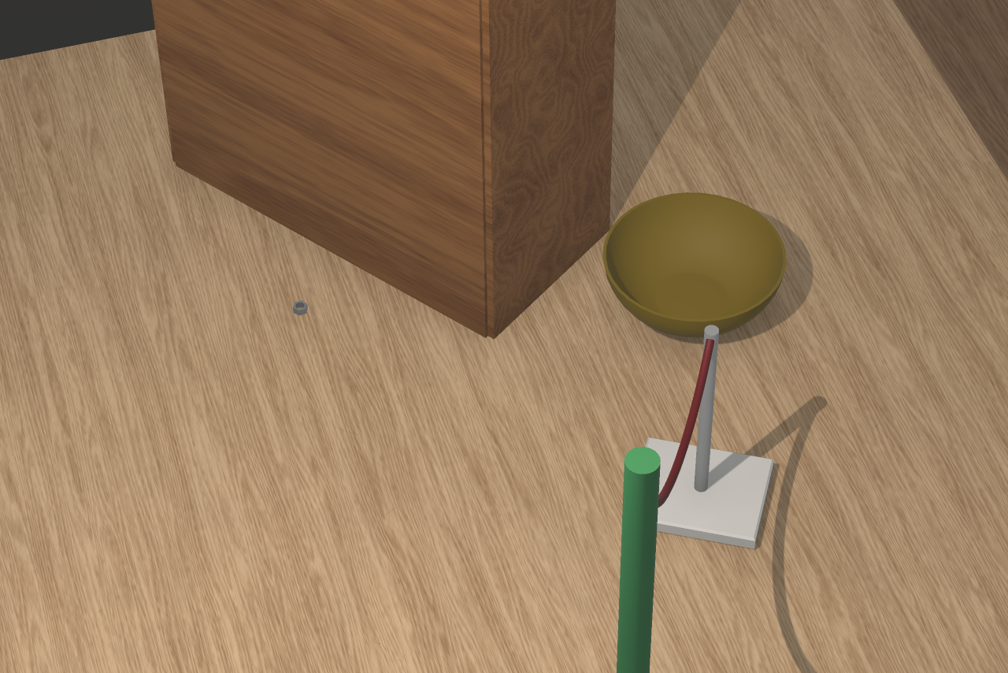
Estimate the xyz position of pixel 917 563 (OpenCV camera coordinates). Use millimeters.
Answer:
(370, 204, 2397)

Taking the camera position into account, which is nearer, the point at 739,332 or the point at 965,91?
the point at 739,332

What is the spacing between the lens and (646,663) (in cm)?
210.8

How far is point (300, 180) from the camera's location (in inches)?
103.72

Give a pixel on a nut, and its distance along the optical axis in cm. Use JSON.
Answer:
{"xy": [300, 305], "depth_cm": 262.2}

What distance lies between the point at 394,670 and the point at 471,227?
43.4cm

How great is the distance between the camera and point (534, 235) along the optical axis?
2.562 meters

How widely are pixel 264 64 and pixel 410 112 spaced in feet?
0.603

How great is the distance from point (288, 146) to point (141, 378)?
0.268 m

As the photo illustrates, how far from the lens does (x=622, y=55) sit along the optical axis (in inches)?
113.41

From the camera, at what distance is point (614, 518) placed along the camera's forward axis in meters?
2.437

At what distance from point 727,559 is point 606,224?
1.414 ft

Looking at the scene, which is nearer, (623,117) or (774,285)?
(774,285)

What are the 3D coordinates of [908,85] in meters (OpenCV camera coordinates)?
(0.430, -0.267, 2.843)

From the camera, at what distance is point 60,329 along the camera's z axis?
2607mm

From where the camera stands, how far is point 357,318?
261.3cm

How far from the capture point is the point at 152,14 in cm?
296.7

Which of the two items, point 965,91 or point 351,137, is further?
point 965,91
